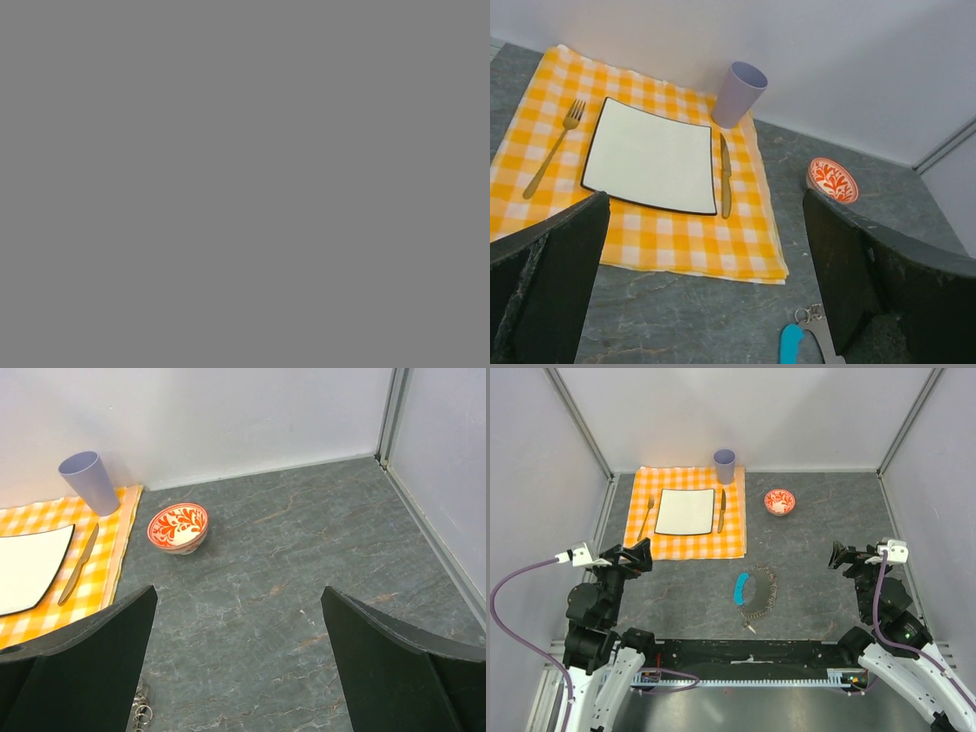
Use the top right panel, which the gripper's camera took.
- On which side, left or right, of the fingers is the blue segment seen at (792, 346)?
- right
